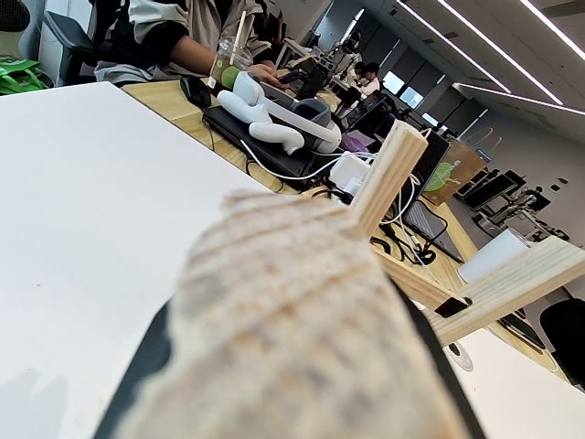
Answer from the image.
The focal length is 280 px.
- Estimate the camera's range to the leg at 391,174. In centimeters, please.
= 17.4
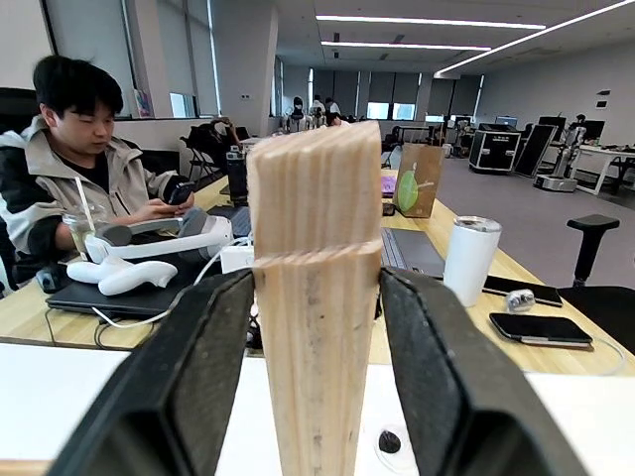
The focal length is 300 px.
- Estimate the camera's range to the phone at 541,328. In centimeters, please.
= 55.4
